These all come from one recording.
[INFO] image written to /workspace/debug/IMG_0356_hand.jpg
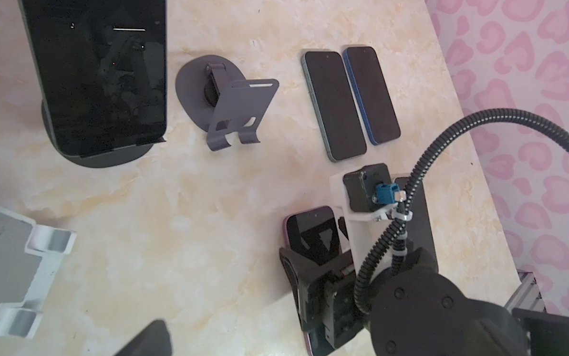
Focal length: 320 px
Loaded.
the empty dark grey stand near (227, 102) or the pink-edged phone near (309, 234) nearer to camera The empty dark grey stand
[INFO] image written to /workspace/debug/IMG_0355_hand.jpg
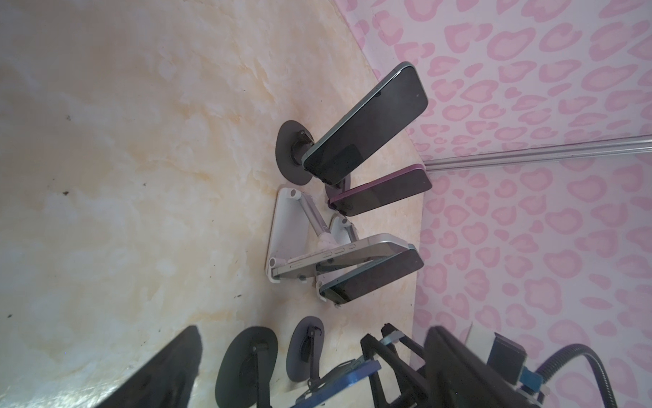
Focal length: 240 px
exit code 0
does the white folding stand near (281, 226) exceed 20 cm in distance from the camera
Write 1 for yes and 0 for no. 1
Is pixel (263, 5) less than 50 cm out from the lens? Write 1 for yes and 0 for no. 1
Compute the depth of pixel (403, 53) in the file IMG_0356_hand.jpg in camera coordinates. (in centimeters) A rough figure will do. 56 cm
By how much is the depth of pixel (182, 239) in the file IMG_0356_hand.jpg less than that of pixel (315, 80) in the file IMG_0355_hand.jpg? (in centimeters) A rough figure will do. 7 cm
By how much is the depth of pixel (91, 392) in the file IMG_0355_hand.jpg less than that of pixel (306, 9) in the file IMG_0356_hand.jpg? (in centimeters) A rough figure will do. 29 cm
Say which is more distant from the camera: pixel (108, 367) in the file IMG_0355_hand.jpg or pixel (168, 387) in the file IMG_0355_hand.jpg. Pixel (108, 367) in the file IMG_0355_hand.jpg
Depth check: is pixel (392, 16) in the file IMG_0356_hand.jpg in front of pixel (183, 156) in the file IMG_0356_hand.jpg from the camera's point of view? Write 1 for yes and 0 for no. 0
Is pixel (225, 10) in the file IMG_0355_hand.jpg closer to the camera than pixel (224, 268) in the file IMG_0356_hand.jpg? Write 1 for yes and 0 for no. 1
